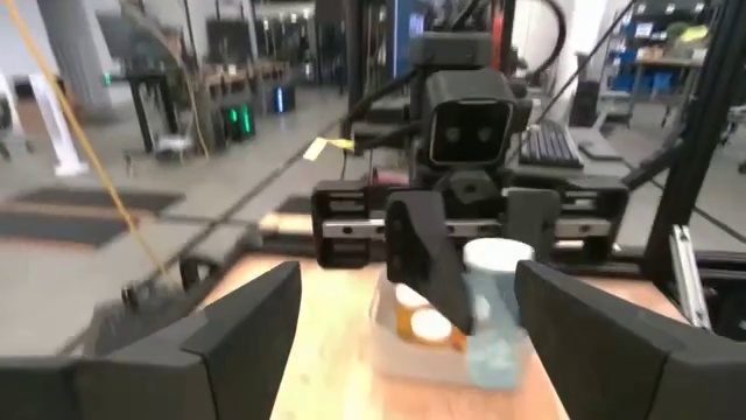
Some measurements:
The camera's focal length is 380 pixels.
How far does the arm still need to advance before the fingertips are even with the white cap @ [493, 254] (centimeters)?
5.1 centimeters.
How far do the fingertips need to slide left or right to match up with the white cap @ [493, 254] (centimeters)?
4.1 centimeters right.
